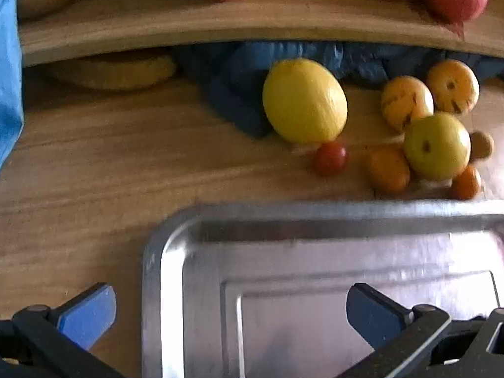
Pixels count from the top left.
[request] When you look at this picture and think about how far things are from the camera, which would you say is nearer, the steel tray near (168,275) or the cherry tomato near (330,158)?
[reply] The steel tray
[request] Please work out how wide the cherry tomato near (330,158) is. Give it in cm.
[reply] 2.7 cm
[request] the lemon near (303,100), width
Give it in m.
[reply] 0.057 m
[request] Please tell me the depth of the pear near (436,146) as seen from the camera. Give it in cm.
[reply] 21.7 cm
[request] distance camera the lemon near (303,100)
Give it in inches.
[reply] 8.7 in
